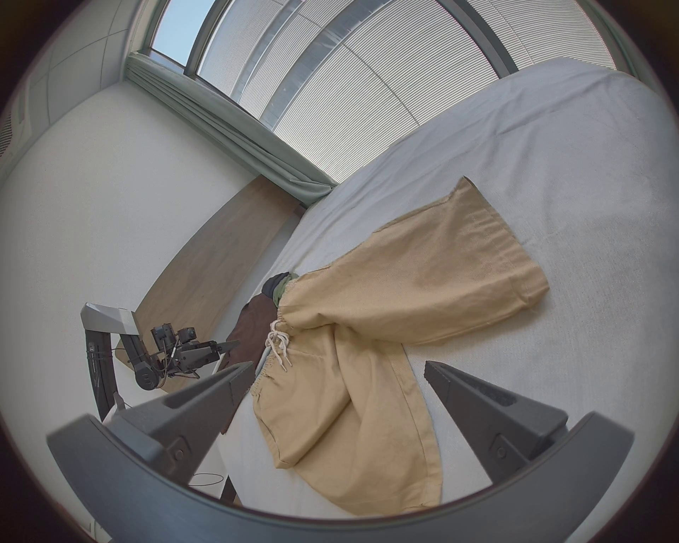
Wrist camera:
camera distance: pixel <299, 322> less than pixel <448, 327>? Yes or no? No.
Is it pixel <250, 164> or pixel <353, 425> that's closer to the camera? Pixel <353, 425> is closer to the camera.
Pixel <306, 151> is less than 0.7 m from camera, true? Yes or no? No.
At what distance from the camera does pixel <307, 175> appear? It's 1.19 m away.
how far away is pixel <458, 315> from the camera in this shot Somewhere near 0.14 m.
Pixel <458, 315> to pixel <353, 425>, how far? They're about 0.16 m apart.
